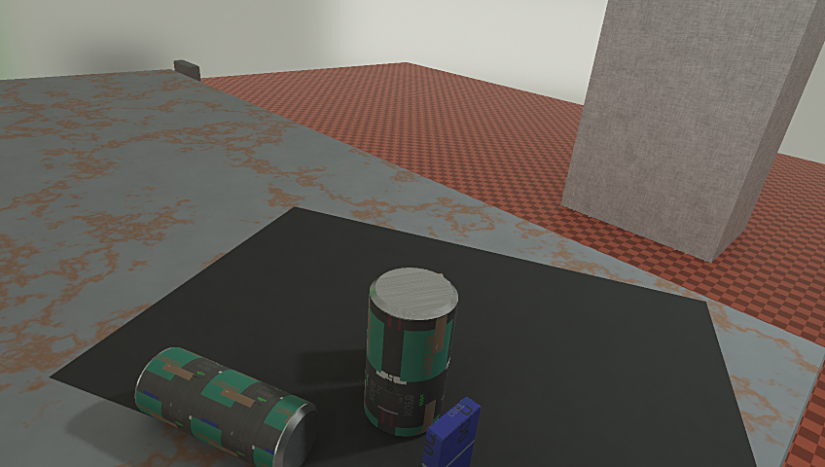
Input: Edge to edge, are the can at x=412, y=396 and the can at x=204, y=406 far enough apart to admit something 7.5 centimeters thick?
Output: no
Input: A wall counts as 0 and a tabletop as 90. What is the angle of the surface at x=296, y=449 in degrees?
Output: 0 deg
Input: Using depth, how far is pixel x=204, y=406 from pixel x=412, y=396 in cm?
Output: 14.9 centimeters
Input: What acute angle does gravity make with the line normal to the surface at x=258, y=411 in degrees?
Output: 20 deg
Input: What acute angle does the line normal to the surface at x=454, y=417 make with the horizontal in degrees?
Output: 90 deg
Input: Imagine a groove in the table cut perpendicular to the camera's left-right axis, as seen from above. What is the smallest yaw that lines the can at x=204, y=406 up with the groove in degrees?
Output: 69 deg
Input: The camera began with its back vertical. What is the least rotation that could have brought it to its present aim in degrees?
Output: 27 deg
